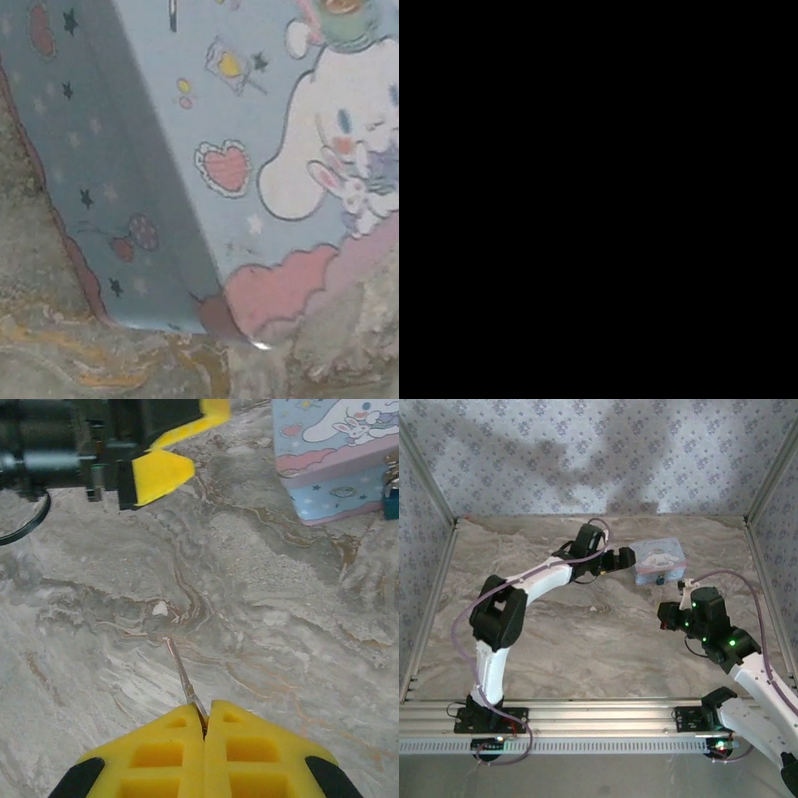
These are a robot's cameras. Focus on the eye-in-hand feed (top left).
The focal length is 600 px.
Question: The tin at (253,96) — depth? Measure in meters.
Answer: 0.166 m

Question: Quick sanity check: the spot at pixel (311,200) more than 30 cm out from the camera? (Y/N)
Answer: N

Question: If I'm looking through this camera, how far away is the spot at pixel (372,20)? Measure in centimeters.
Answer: 21.1 cm

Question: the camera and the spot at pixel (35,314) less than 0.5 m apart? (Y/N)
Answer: Y

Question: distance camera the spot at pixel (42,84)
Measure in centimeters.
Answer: 17.8 cm

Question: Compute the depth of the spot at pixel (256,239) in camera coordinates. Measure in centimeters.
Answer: 16.0 cm

